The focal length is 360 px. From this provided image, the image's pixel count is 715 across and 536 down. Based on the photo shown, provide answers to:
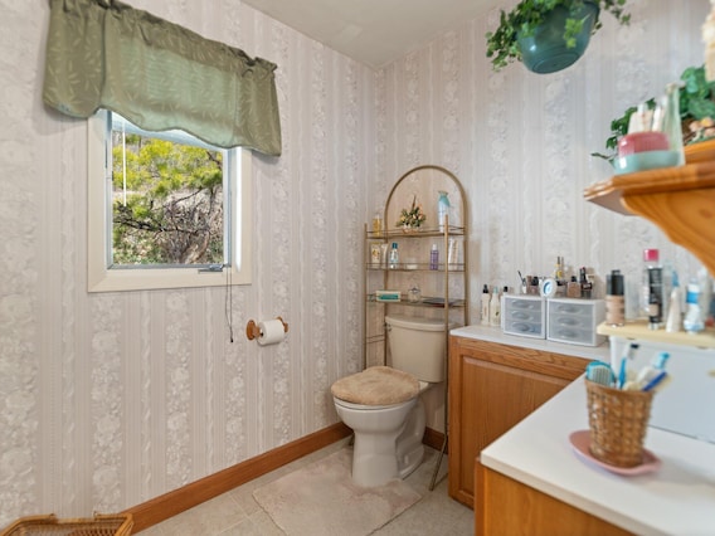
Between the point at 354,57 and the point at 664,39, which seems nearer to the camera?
the point at 664,39

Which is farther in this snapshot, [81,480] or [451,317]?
[451,317]

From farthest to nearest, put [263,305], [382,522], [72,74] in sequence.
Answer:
[263,305] → [382,522] → [72,74]

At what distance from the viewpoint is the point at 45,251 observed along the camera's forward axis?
1356mm

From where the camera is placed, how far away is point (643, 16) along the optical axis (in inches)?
63.9

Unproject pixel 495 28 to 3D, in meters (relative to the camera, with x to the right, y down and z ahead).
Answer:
(0.77, -1.34, 2.04)

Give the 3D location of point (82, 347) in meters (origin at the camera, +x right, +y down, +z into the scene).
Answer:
(-1.14, 0.33, 1.44)

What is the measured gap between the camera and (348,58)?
96.7 inches

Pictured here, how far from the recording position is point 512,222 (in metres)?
2.00

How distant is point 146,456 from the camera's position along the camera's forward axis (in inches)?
63.2

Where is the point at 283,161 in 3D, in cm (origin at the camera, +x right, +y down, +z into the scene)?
(-44, -63, 210)

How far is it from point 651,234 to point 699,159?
621 mm

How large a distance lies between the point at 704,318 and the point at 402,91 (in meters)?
2.22

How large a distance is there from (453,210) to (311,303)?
1.05 m

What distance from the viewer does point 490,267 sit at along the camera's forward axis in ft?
6.82

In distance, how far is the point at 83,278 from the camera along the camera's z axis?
56.7 inches

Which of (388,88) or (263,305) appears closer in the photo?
(263,305)

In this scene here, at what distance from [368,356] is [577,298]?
4.59 feet

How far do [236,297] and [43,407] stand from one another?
0.88 meters

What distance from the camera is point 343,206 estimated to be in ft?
7.98

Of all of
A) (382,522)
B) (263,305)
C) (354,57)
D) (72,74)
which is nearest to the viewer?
(72,74)

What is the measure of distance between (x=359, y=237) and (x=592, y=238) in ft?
4.45

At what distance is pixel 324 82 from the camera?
2315 mm
